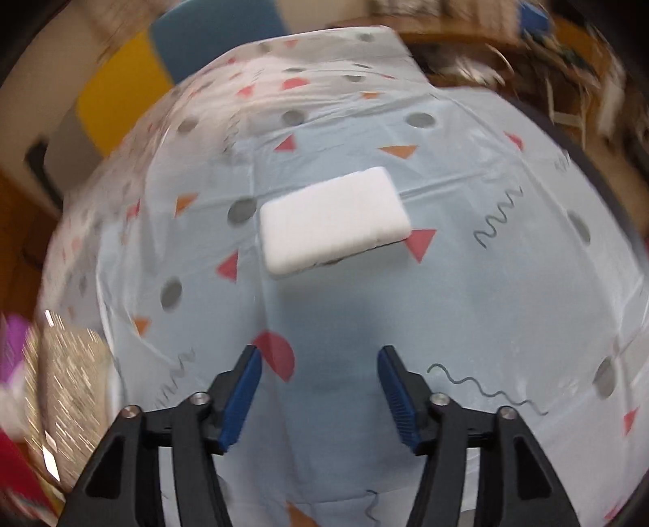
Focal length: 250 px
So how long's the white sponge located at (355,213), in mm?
~93mm.
